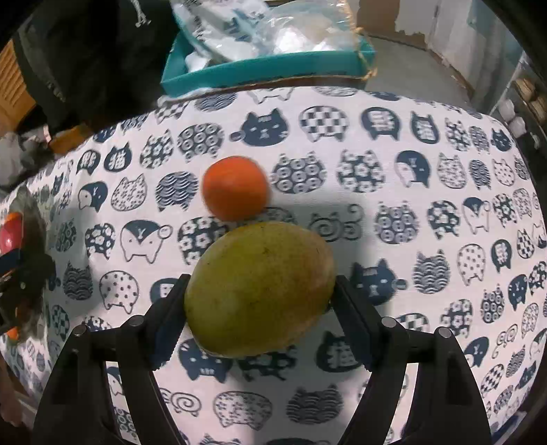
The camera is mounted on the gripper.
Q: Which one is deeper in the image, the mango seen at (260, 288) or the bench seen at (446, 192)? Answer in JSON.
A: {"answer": "bench"}
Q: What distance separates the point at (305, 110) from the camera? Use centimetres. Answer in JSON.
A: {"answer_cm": 16.4}
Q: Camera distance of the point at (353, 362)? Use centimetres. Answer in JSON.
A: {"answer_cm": 11.9}
